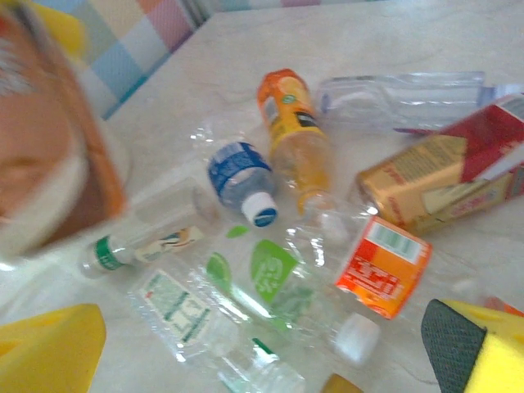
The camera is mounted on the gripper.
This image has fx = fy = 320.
> Which one, the orange label at <386, 265> or the white label at <184, 313>, is not the rightmost of the two?
the white label
> Would it be a mistake to describe the white label at <184, 313> as being to the right of the orange label at <386, 265> in this photo?
yes
